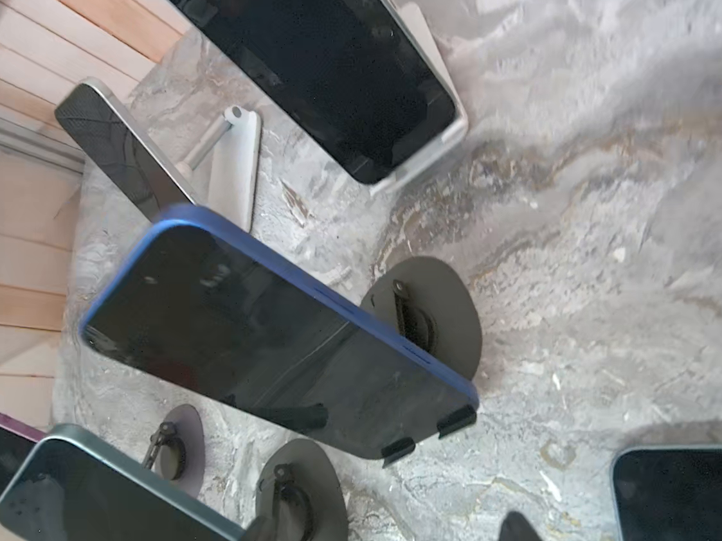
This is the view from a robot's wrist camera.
Imagine wiping the image blank with a sideways stroke beginning at the left border. Does the blue phone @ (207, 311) vanish ahead of the centre point? -> Yes.
Which vertical edge of the frame is the closest one to the blue phone, left or right? -> Left.
